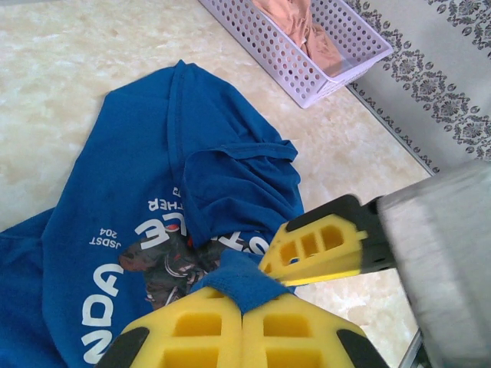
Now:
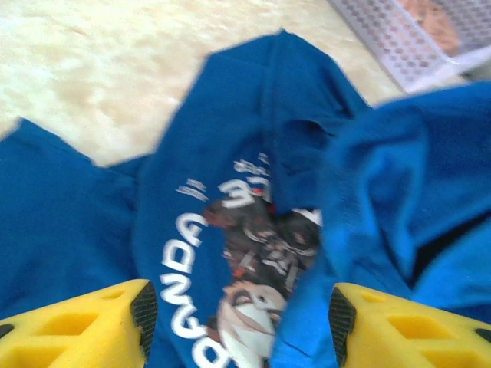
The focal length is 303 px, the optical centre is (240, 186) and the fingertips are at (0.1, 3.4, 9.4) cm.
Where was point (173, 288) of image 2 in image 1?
[95, 347]
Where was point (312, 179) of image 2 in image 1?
[225, 205]
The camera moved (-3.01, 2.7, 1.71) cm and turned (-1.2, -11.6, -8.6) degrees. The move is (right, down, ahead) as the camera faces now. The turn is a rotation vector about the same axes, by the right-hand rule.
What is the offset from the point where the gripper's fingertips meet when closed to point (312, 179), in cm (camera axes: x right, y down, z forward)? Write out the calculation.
Match in image 1: (225, 205)
Lens distortion: small
Without the rotation = (225, 205) rotated by (1.2, 11.6, 8.6) degrees = (284, 201)
Shift in x = 284 − 312 = -28 px
Pixels from centre = 284 − 240 = 44 px
Depth = (focal length × move right − pixels from centre × move ahead) ÷ shift = (303 × (-3.01) − 44 × 1.71) ÷ (-28) = (-912.03 − 75.24) ÷ (-28) = -987.27 ÷ (-28) = 35.3 cm
Right of the camera = (x − centre x) × depth ÷ focal length = (312 − 240) × 35.3 ÷ 303 = 8.4 cm
Down from the camera = (y − centre y) × depth ÷ focal length = (179 − 186) × 35.3 ÷ 303 = -0.8 cm
Offset = (right, down, depth) − fingertips = (8.4, -0.8, 35.3) − (0.1, 3.4, 9.4) = (8.3, -4.2, 25.9) cm
If I closed now, would that point be between the fingertips? no
